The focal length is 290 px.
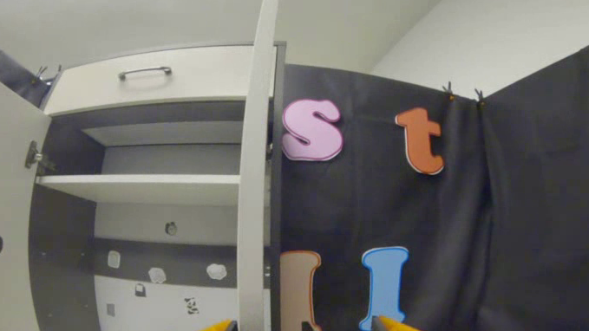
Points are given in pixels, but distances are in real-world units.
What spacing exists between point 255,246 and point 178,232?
597 mm

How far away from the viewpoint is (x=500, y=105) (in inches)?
32.81

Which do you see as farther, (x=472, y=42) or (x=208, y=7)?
(x=208, y=7)

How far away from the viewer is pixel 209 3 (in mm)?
1478

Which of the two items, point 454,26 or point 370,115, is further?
point 454,26

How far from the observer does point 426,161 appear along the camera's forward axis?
32.50 inches

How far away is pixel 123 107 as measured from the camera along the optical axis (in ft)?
1.484

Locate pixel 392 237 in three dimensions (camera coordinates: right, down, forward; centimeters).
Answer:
(28.3, 23.1, 74.0)

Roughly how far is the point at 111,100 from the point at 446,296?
1.040 metres

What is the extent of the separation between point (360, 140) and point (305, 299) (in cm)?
55.0

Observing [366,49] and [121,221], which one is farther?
[366,49]

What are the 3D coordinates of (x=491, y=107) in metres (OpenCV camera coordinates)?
(0.757, -0.290, 0.882)

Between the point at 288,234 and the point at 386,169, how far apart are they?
0.364 metres

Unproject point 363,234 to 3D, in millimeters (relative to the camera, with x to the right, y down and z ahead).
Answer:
(191, 214, 733)

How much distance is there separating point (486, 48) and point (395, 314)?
4.395 ft

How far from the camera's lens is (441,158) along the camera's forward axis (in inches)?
33.04

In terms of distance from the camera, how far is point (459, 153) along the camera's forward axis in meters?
0.845

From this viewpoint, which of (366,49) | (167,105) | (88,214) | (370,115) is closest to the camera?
(167,105)

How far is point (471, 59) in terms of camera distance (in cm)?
108.7

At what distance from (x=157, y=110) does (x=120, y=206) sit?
1.215 feet

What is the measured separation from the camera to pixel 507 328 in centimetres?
54.4

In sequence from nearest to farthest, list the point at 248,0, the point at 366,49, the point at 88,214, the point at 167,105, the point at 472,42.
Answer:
the point at 167,105, the point at 88,214, the point at 472,42, the point at 248,0, the point at 366,49

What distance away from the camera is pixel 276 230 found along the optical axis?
38.2 cm
